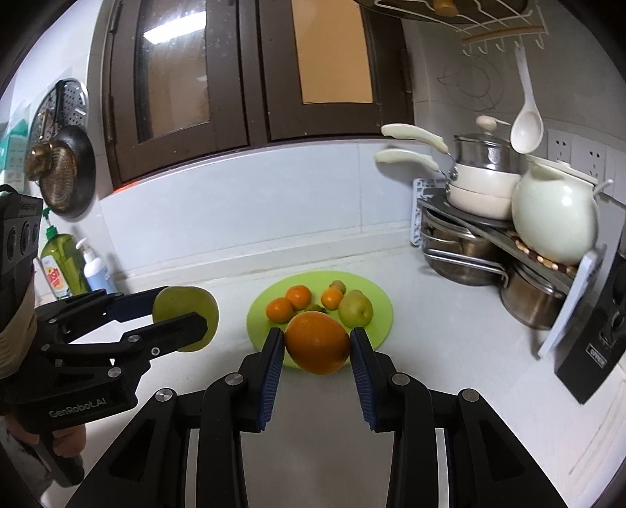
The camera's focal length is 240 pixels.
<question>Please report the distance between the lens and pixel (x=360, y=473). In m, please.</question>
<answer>0.162 metres</answer>
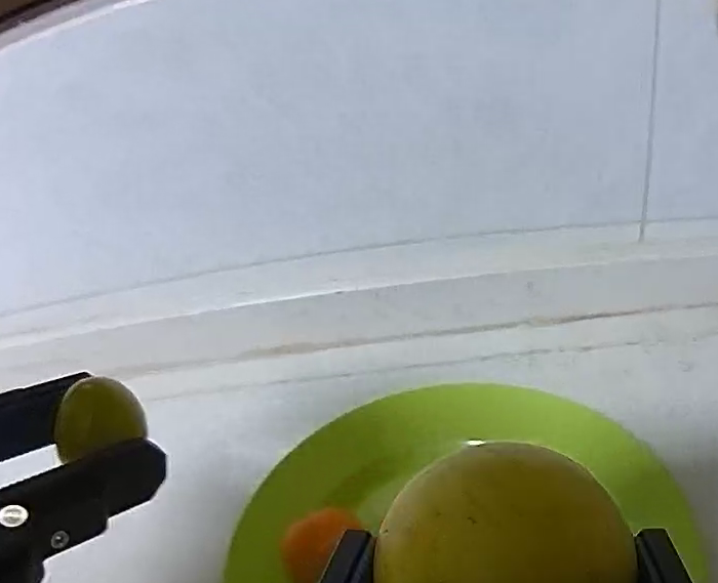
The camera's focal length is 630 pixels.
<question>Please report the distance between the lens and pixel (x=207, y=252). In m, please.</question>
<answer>0.402 metres</answer>
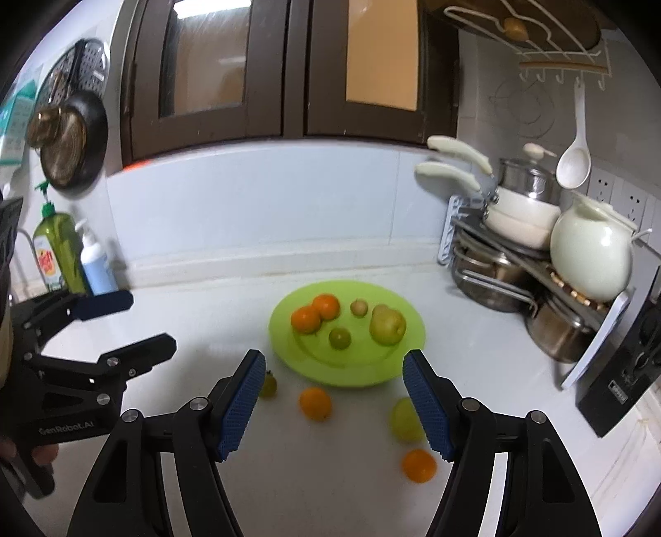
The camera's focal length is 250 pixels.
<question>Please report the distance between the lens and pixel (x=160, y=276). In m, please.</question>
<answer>0.435 metres</answer>
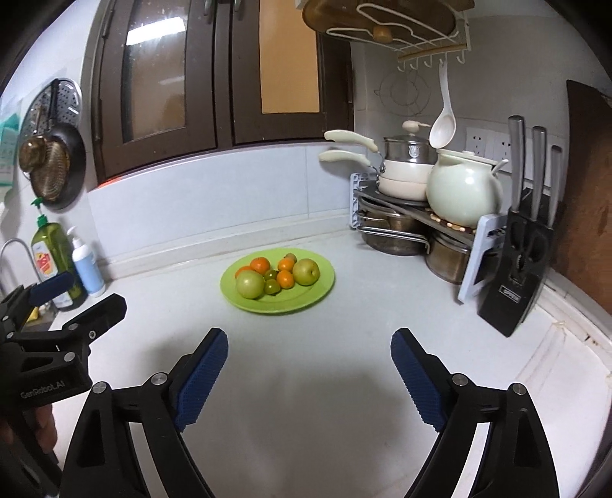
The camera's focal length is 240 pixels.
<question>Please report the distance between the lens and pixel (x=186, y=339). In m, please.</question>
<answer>0.323 metres</answer>
